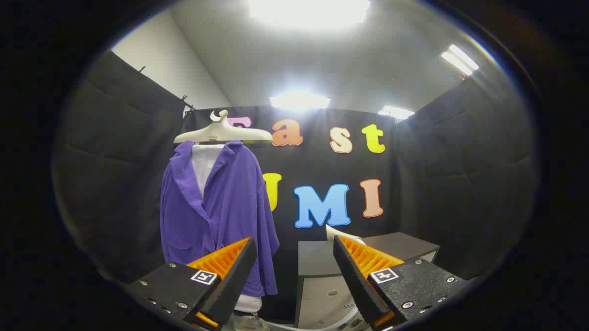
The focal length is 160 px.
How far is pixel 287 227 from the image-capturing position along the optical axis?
90.7 centimetres

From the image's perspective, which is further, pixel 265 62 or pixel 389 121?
pixel 265 62

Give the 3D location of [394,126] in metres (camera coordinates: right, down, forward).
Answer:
(0.836, -0.380, 1.142)

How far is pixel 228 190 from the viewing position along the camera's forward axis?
1.323 feet

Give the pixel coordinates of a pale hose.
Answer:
[313,330]

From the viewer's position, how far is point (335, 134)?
3.642 feet

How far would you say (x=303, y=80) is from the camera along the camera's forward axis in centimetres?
267.9

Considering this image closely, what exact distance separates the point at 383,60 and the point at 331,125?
210.8cm

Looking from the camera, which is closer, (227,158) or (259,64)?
(227,158)

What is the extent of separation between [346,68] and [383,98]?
120.5cm

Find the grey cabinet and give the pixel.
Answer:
(326, 291)

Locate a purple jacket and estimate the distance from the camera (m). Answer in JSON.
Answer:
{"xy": [220, 208], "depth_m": 0.386}

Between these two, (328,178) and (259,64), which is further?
(259,64)

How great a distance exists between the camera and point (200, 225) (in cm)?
35.9

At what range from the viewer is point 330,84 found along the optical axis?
271.2cm

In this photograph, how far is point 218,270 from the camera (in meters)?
0.076

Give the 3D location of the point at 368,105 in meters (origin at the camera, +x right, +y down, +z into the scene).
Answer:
(1.666, -1.566, 3.159)

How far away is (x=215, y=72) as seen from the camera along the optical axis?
236.4 centimetres

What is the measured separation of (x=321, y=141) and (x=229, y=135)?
28.50 inches

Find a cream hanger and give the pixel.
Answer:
(223, 132)

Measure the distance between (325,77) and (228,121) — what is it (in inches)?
92.36
